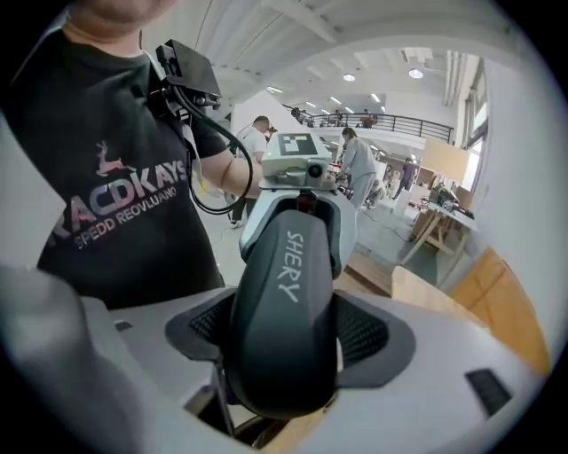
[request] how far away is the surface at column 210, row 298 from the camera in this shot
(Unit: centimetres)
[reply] 7.9 centimetres
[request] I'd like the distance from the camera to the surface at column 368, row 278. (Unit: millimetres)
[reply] 1164 millimetres
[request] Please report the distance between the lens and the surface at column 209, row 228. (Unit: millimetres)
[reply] 2058 millimetres
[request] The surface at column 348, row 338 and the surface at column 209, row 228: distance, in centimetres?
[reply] 235.3 centimetres
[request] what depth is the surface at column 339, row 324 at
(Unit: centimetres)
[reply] 7.8 centimetres
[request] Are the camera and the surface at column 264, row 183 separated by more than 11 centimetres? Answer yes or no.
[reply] yes
